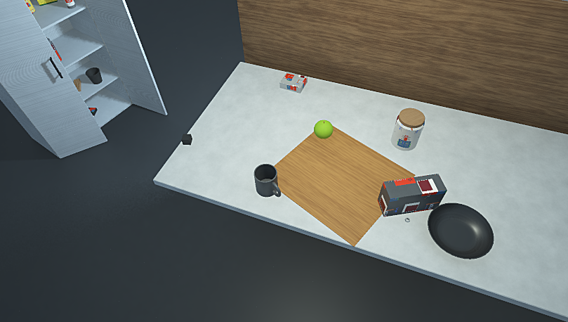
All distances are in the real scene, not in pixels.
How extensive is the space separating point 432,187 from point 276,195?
454mm

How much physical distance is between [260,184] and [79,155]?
169.8cm

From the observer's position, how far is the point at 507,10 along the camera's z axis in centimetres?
112.4

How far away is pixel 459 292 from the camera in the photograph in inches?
67.50

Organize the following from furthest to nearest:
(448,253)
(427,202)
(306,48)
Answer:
(306,48) → (427,202) → (448,253)

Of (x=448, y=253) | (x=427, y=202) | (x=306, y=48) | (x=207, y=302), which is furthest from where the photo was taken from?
(x=207, y=302)

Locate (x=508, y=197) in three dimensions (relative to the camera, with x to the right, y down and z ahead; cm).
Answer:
(68.9, 11.3, 113.4)

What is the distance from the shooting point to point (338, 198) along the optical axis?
1145 mm

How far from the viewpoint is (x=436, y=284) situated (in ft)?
5.708

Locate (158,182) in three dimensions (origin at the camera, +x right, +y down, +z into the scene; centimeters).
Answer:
(-41.4, 7.0, 121.1)

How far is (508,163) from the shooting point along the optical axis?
121.7 cm

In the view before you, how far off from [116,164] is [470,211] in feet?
6.414

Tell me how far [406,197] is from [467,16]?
0.629m

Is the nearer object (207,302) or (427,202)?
(427,202)

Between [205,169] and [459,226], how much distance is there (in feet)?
2.643

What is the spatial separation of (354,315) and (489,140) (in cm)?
94.1

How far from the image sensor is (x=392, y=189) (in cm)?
104.2

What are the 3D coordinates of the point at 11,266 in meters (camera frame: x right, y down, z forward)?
(-1.370, 0.531, 1.847)

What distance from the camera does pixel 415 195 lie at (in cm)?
102.9

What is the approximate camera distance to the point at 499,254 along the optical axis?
3.345 feet

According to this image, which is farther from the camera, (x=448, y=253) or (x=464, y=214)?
(x=464, y=214)

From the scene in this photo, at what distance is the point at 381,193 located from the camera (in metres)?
1.089

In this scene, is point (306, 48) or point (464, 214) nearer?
point (464, 214)
